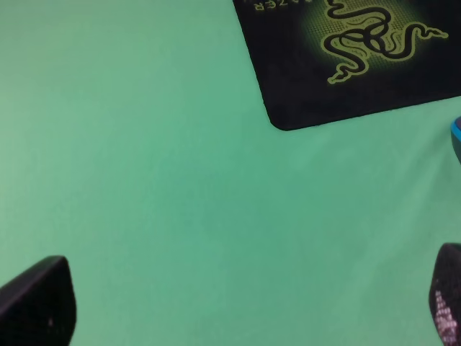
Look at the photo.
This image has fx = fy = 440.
Lateral offset, tool tip to the bright green cloth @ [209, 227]? left by 2.4 centimetres
How far must the jaws travel forward to reach the level of the bright green cloth? 23.7 centimetres
